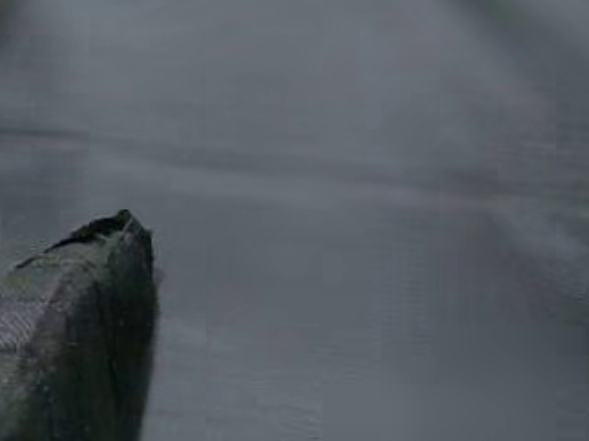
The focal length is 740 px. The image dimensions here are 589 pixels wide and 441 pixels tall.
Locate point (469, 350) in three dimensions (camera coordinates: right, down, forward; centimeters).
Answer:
(2.3, 1.7, 9.8)

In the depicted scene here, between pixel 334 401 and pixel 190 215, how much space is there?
0.118ft

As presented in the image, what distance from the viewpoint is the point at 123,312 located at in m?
0.089

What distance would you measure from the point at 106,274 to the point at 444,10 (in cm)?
9.0

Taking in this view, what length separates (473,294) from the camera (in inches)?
4.05

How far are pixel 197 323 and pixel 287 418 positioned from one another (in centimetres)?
2.1

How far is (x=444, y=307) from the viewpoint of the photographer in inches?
4.02

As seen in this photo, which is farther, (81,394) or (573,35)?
(573,35)

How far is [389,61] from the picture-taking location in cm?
13.2

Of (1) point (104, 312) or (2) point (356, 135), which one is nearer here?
(1) point (104, 312)

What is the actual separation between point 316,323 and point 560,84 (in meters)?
0.064

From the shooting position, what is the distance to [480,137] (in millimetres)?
120

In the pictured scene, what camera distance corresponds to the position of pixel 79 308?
77 millimetres

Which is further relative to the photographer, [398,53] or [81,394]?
[398,53]

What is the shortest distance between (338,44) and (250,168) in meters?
0.033

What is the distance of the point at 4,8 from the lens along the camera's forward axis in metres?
0.140

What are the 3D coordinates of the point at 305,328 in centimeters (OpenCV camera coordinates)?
(0.1, 1.5, 10.2)

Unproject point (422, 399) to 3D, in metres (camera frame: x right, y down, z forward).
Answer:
(0.016, 0.023, 0.095)

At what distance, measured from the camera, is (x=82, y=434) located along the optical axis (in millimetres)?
75

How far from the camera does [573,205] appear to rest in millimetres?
112

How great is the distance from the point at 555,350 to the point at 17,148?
0.279 feet
